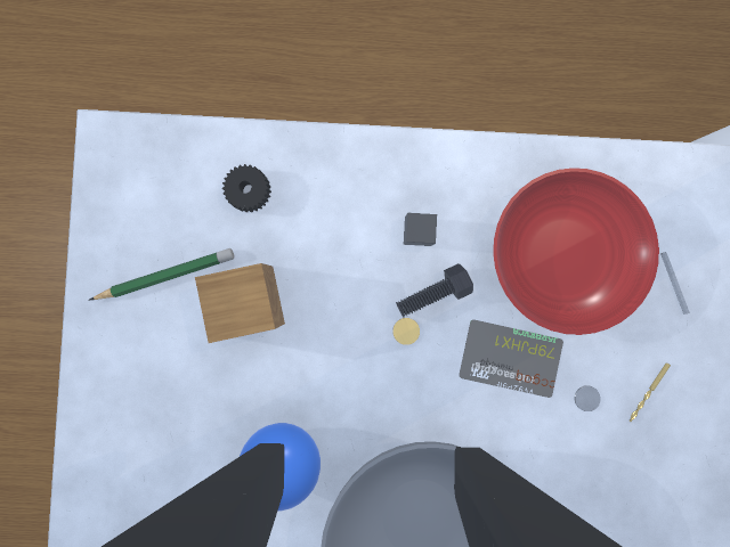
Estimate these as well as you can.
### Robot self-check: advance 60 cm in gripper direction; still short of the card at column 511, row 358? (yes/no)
No.

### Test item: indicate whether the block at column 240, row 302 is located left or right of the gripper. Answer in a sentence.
The side of the gripper that the block at column 240, row 302 is on is the left.

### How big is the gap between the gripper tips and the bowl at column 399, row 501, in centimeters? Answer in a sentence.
The gap between the jaw tips and the bowl at column 399, row 501 is about 31.5 cm.

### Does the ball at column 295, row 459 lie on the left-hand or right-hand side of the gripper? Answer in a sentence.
Measured against the claw, the ball at column 295, row 459 lies left.

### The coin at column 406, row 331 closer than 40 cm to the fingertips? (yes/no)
Yes.

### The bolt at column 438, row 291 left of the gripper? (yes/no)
No.

